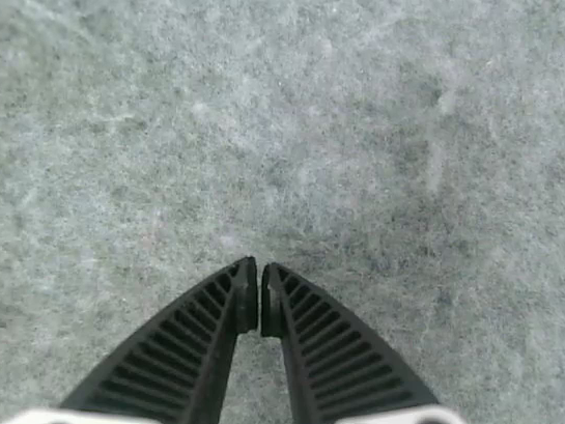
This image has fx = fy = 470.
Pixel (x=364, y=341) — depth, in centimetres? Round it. About 10 centimetres.
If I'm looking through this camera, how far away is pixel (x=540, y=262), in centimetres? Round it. About 18 centimetres.
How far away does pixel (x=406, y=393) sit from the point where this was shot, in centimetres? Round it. About 8 centimetres.
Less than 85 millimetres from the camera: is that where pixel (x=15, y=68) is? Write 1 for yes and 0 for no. 0
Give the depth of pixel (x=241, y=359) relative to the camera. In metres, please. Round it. About 0.15 metres.
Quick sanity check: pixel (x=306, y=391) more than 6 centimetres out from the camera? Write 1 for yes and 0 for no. 1
